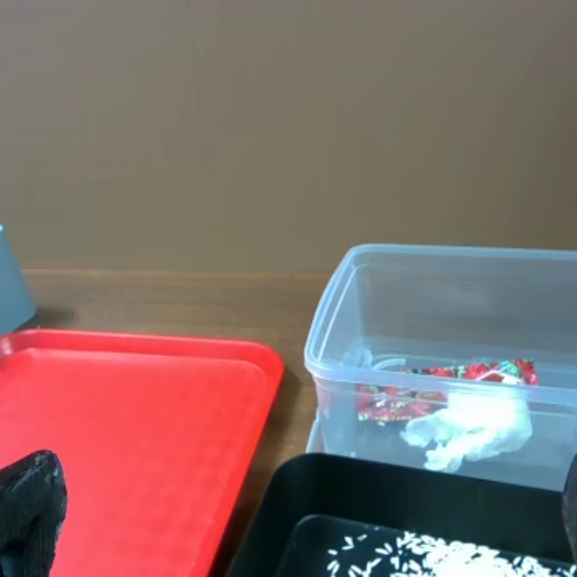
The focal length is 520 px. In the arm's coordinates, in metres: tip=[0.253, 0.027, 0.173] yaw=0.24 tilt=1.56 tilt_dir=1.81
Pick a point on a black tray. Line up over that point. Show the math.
Black tray: pixel (319, 488)
Where the gripper would land: below the image
Error right in the image ≈ -0.004 m
Error up in the image ≈ 0.152 m
Image right, in the arm's axes = (cos(yaw), sin(yaw)) = (cos(0.24), sin(0.24)) = (0.971, 0.238)
Image up, in the arm's axes = (-sin(yaw), cos(yaw)) = (-0.238, 0.971)
Move = error right · image right + error up · image up = -0.004 · (0.971, 0.238) + 0.152 · (-0.238, 0.971) = (-0.040, 0.147) m
Goal = tip + move = (0.253, 0.027) + (-0.040, 0.147) = (0.213, 0.174) m
Distance to move = √((-0.040)² + 0.147²) = 0.152 m
Lined up already (within 0.02 m)? 0.152 ≥ 0.02, so no
